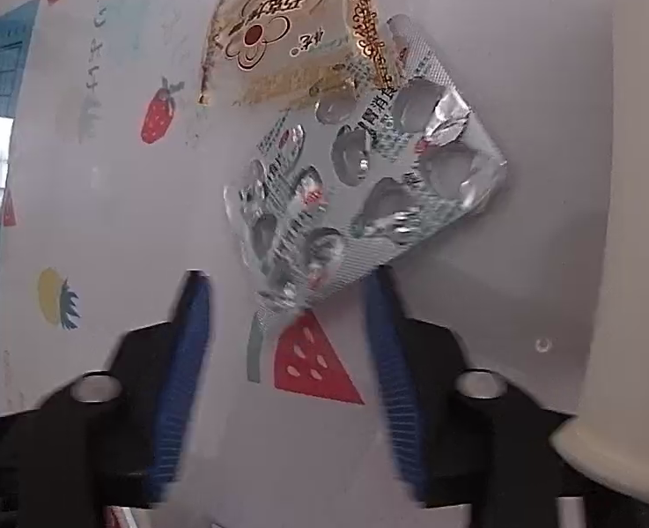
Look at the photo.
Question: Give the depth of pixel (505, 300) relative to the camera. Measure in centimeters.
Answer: 13.8 cm

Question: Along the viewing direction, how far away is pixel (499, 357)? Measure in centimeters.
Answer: 13.9 cm

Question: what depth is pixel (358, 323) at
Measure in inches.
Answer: 6.6 in

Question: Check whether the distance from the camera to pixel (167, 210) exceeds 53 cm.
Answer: no

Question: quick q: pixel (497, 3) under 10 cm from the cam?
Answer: no

